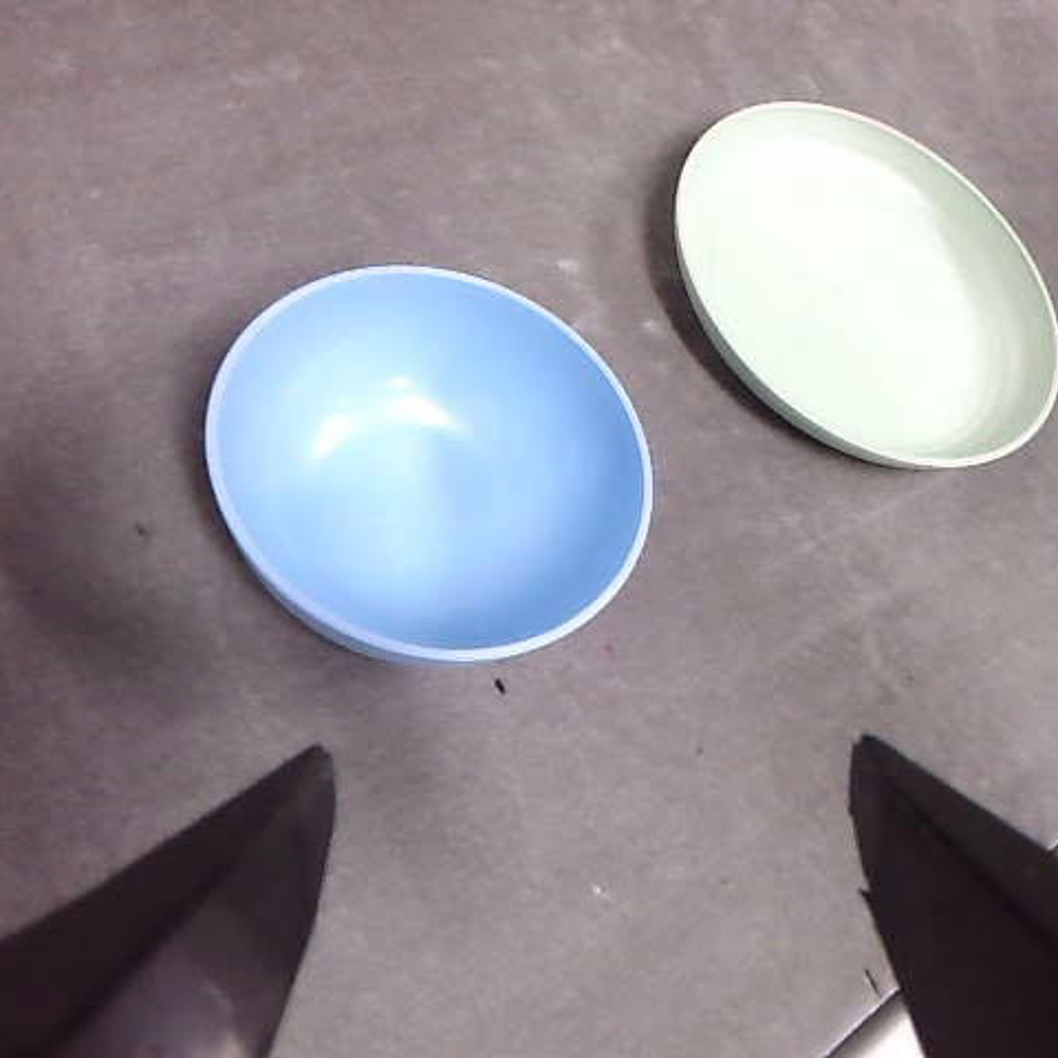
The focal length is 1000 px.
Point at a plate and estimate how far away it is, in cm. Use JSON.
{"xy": [862, 281], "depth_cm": 48.5}
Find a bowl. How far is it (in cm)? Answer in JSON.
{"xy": [428, 459], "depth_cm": 35.5}
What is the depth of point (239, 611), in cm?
31.8
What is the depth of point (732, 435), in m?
0.42
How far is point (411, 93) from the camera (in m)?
0.44
